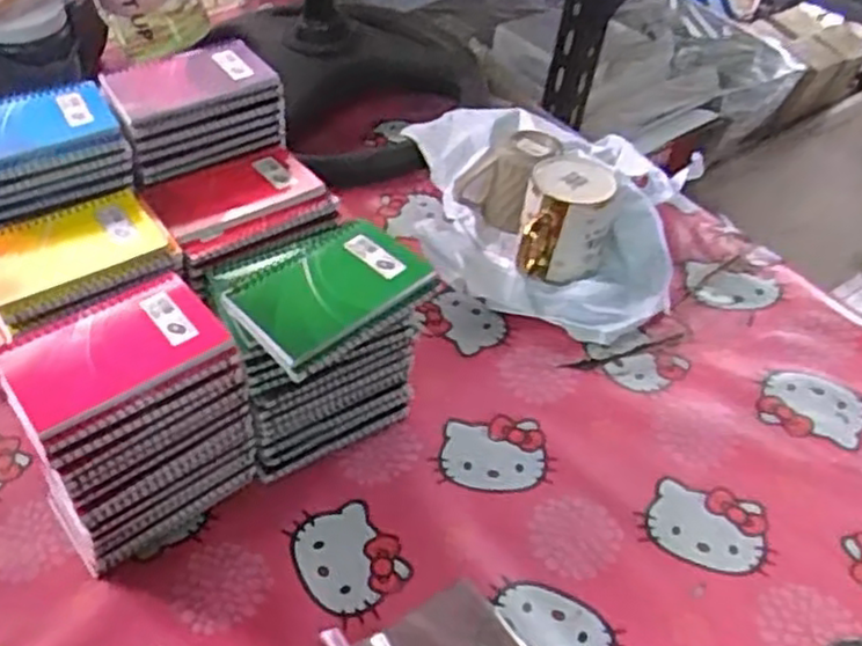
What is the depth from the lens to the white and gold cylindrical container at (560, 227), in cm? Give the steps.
Opposite edges: (581, 152), (552, 285)
Actual span across the line of sight ≈ 12.9 cm
Span in the image = sqrt((581 - 552)^2 + (285 - 152)^2) = 136 px
Focal length ≈ 840 px
Distance = focal length * actual span / span in the image = 840 * 12.9 / 136 = 79.7 cm
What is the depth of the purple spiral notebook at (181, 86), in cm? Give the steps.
Opposite edges: (102, 86), (281, 86)
Actual span across the line of sight ≈ 15.4 cm
Span in the image = 281 - 102 = 179 px
Distance = focal length * actual span / span in the image = 840 * 15.4 / 179 = 72.3 cm
